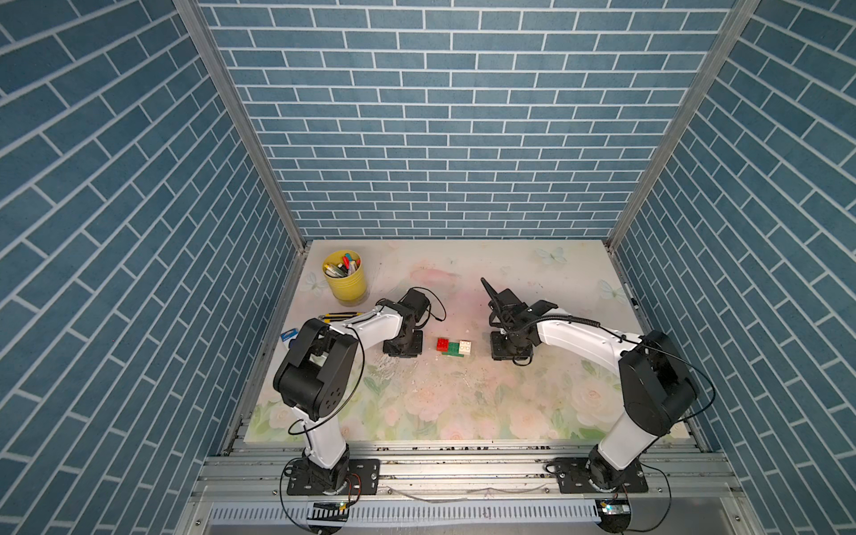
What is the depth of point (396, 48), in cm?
77.7
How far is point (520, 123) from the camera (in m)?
0.915
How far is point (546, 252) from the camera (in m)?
1.216
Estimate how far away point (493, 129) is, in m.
0.930
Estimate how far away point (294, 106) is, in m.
0.885
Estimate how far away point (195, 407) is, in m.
0.738
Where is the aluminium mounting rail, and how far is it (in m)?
(425, 487), 0.745 m
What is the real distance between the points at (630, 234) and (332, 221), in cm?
107.6
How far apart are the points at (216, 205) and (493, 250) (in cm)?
85.5
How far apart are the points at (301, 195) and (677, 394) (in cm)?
112.1
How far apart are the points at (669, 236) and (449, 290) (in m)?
0.685
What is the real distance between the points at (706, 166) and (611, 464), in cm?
75.9
